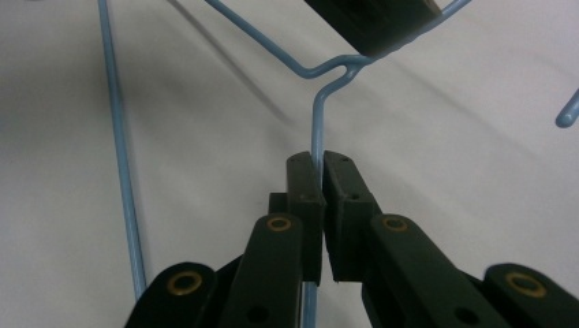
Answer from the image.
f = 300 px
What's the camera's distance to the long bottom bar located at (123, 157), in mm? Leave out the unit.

151

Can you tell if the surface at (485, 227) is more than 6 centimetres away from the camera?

yes

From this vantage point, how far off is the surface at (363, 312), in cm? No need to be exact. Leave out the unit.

12

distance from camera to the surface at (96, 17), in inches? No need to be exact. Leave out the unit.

7

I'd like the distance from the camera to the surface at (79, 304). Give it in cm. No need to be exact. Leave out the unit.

13

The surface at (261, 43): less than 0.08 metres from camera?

no

